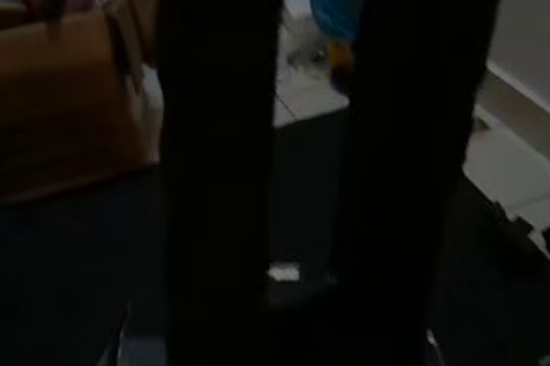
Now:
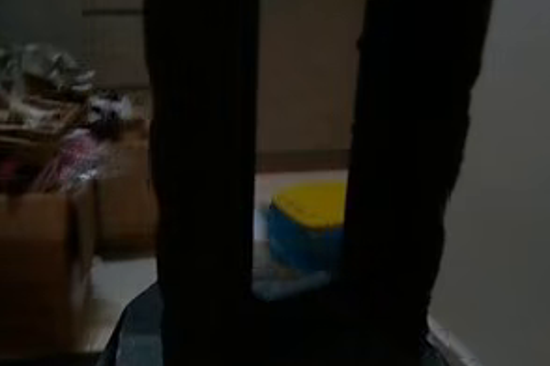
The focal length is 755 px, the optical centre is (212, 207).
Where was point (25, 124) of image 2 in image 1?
out of view
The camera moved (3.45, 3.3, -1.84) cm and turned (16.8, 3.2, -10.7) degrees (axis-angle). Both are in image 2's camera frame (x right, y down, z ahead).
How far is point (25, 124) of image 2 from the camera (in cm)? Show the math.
Same point in image 1: out of view, so can't triangulate
Depth ≈ 163.3 cm
